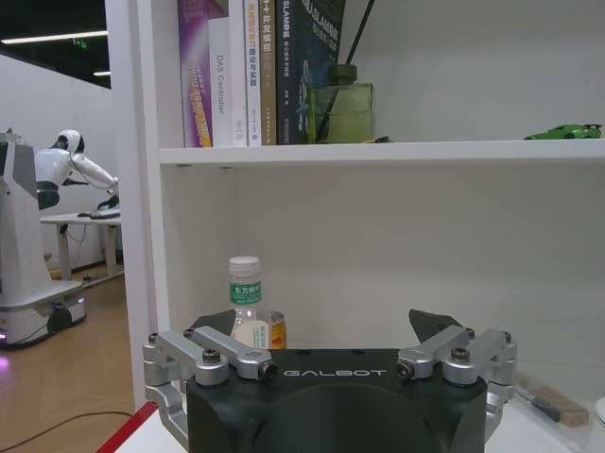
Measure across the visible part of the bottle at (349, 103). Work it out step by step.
Physical span ≈ 8.8 cm
Endpoints: (309, 103), (372, 103)
Span in the image = 372 − 309 = 63 px
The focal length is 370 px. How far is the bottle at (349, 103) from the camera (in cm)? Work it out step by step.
Distance from the camera = focal length × physical span / span in the image = 370 × 8.8 / 63 = 51.7 cm
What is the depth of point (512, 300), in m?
0.616
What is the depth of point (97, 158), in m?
4.410
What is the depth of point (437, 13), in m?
0.582
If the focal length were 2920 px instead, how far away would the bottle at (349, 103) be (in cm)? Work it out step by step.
Distance from the camera = focal length × physical span / span in the image = 2920 × 8.8 / 63 = 407.9 cm
